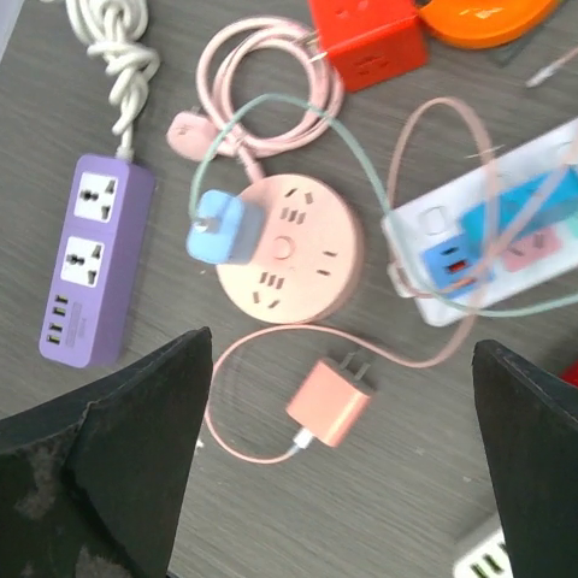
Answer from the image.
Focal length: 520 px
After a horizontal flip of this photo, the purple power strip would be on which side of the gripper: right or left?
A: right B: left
A
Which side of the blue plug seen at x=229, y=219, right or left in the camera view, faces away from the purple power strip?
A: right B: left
A
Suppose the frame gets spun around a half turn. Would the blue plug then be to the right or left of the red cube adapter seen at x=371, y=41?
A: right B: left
A
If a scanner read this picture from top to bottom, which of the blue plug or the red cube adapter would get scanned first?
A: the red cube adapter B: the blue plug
A
